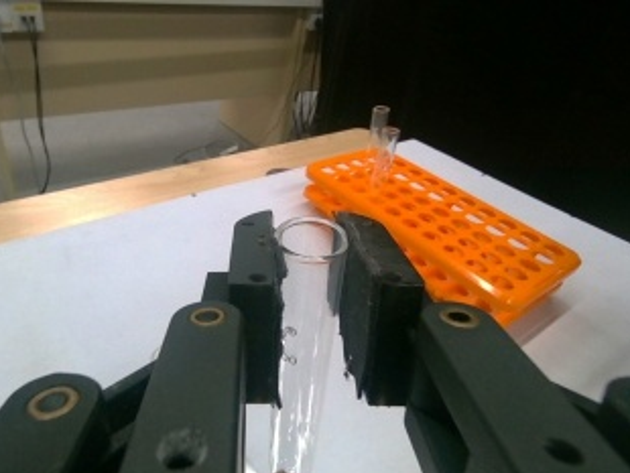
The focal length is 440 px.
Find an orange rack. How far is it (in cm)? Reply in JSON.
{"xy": [492, 266], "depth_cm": 35.4}
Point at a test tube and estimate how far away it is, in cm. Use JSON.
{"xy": [311, 238], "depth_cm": 11.0}
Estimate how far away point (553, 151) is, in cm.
104.1
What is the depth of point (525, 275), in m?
0.350
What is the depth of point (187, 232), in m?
0.427
